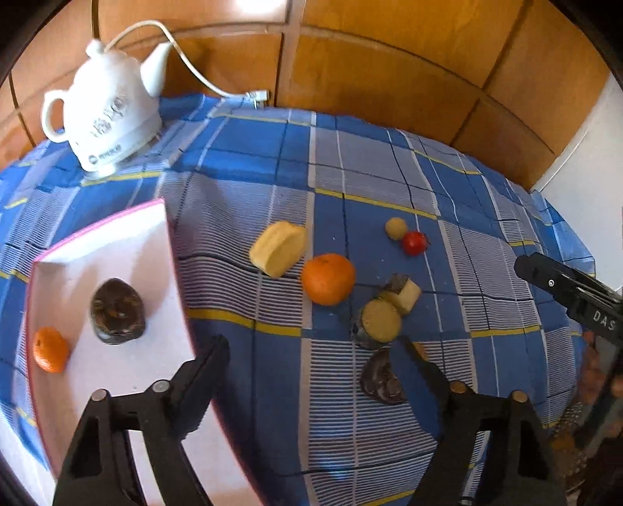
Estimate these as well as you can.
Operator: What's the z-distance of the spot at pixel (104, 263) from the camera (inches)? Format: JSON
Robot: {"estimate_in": 6.6}
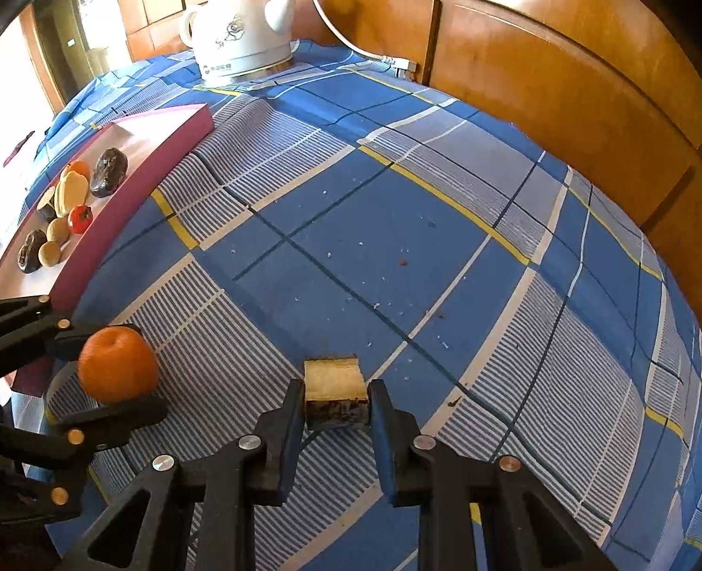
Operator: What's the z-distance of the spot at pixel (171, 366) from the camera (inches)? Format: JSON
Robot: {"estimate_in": 5.1}
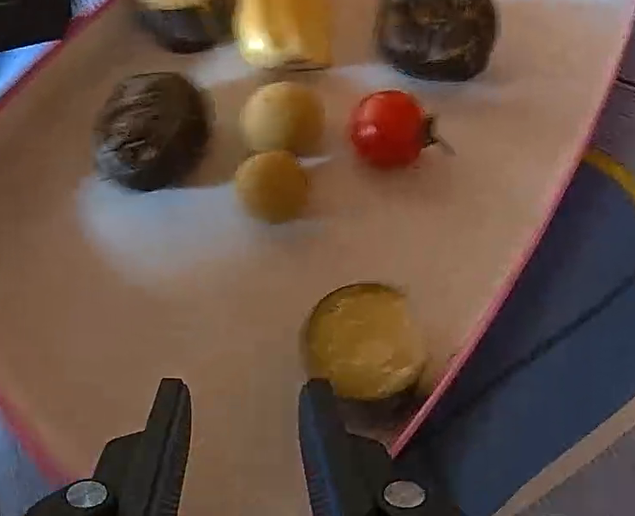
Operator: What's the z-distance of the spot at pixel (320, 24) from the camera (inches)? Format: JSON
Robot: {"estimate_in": 7.6}
